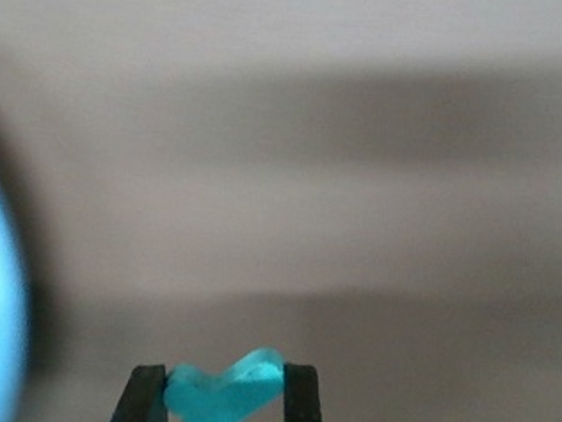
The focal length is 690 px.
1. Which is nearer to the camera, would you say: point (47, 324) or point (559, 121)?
point (559, 121)
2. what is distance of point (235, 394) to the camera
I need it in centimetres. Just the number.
15.3
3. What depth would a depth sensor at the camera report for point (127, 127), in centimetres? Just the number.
22.3
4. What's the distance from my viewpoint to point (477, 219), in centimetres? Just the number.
21.3
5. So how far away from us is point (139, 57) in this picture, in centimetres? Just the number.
21.6
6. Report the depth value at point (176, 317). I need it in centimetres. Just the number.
23.9
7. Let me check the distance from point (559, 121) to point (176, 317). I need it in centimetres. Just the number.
13.8
